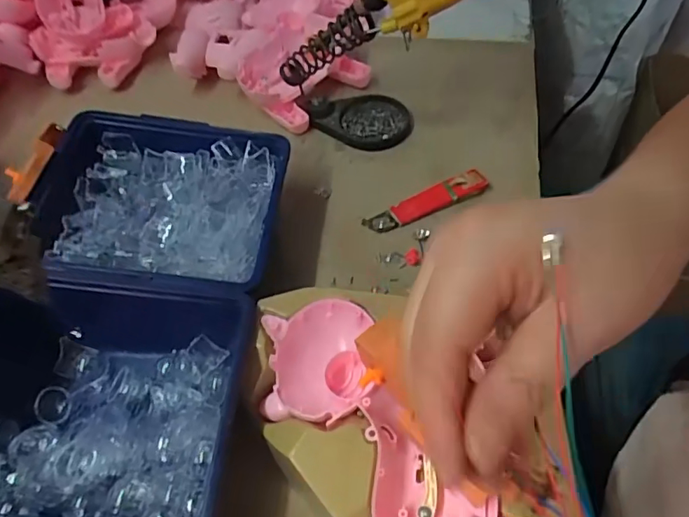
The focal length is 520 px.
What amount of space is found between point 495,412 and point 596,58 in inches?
30.72

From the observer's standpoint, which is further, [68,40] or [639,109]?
[639,109]

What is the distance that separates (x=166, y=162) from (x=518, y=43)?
38.5cm

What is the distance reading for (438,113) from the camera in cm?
48.8

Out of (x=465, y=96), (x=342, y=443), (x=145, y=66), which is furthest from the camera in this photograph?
(x=145, y=66)

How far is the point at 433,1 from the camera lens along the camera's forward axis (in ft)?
1.219

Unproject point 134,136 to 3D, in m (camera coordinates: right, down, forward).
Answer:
(-0.162, -0.094, 0.398)

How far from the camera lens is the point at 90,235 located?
355mm

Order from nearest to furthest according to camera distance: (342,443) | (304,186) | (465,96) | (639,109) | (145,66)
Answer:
(342,443) < (304,186) < (465,96) < (145,66) < (639,109)

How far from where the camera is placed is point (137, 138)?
1.309 feet

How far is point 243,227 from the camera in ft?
1.229

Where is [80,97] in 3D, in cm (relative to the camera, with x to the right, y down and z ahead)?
(-27.7, -16.9, 54.3)

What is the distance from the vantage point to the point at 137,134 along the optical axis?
39.8 centimetres

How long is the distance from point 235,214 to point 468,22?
14.54 inches

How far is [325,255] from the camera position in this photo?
0.395 metres

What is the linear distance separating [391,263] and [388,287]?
0.068 ft

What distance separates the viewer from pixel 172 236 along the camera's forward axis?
1.231 ft

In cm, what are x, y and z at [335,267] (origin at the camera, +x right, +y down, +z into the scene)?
(-0.7, 0.7, 38.8)

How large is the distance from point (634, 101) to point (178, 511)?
906mm

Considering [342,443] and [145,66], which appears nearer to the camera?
[342,443]

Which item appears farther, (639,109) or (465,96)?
(639,109)

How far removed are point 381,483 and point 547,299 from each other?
0.151 m

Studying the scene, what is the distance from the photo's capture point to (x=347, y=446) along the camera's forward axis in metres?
0.266
